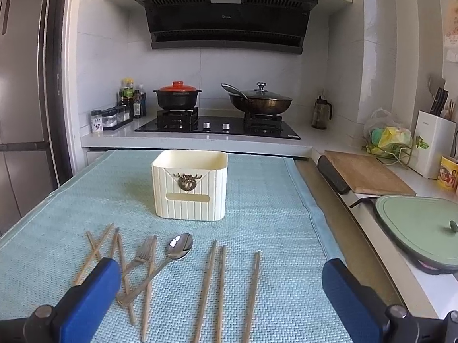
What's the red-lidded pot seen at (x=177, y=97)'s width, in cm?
20.7 cm
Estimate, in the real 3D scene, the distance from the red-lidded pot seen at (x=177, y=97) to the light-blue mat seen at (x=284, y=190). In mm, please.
719 mm
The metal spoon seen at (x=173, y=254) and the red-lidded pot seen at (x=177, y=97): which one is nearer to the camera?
The metal spoon
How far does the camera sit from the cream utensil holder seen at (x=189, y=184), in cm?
49.9 cm
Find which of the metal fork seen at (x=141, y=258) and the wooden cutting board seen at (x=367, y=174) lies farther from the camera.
The wooden cutting board
